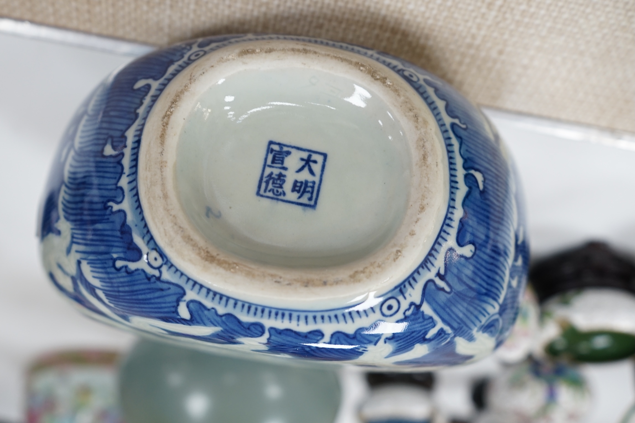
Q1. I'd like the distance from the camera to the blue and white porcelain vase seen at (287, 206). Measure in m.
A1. 0.253

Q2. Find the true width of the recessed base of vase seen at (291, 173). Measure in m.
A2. 0.103

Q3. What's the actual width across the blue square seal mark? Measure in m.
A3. 0.019

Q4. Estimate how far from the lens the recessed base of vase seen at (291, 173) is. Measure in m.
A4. 0.254

